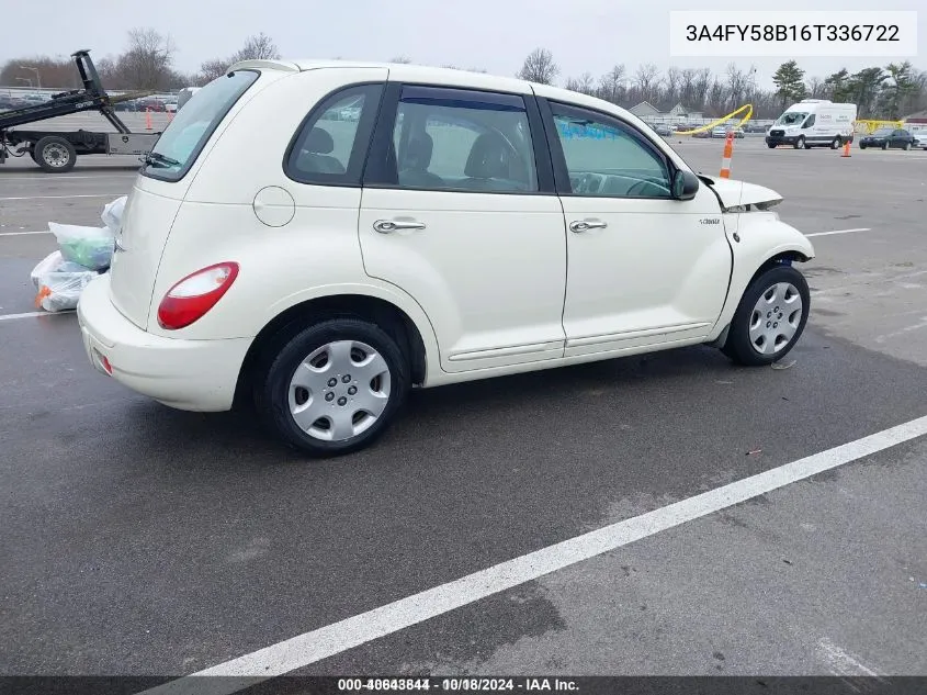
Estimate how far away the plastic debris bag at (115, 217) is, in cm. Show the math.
Edges: (125, 195), (113, 235)
Real span ~ 34.2 cm
Span in the image = sqrt((125 - 113)**2 + (235 - 195)**2) = 42 px
Focal length ~ 760 px
Distance from the camera = focal length * real span / span in the image = 760 * 34.2 / 42 = 618.9 cm
